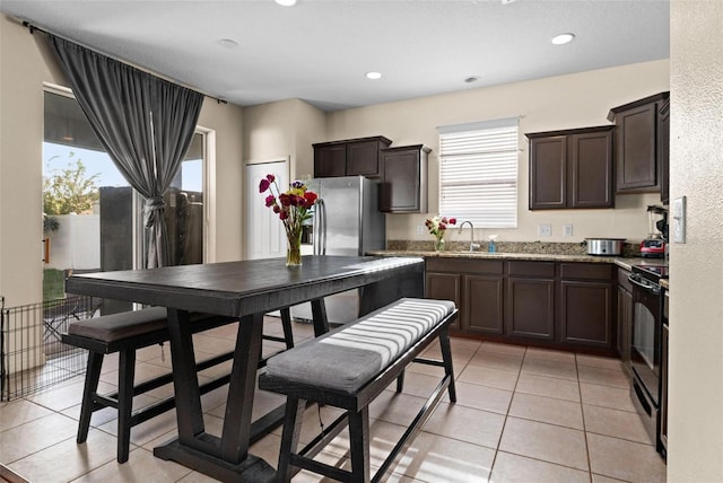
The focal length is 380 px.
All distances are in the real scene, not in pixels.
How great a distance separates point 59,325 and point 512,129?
4.89 meters

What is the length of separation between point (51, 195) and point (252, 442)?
2989 mm

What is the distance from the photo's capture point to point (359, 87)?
14.8 feet

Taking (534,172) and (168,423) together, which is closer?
(168,423)

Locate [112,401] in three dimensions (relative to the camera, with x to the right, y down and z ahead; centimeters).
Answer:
(-125, 80, 192)

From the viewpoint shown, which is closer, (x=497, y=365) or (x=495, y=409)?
(x=495, y=409)

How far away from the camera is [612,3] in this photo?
111 inches

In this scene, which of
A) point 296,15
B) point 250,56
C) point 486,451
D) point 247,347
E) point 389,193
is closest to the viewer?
point 247,347

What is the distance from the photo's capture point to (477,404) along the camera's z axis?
2.51 meters

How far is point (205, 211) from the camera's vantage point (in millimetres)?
4883

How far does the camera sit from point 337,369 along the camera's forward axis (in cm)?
137

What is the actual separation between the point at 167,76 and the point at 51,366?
10.0ft

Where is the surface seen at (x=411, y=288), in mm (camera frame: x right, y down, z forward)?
(416, 388, 3174)

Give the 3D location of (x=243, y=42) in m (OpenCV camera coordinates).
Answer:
(-1.06, -1.79, 3.44)

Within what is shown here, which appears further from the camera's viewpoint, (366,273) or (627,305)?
(627,305)

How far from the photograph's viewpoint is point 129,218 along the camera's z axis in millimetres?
4051

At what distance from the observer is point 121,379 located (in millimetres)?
1868

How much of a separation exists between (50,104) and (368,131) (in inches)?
133

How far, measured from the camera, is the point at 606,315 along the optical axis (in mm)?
3428

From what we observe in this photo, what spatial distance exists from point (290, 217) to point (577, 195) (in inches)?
118

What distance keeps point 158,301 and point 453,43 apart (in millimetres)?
3224

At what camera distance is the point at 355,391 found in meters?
1.33

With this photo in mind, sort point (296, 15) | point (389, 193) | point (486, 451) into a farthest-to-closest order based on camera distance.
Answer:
point (389, 193), point (296, 15), point (486, 451)
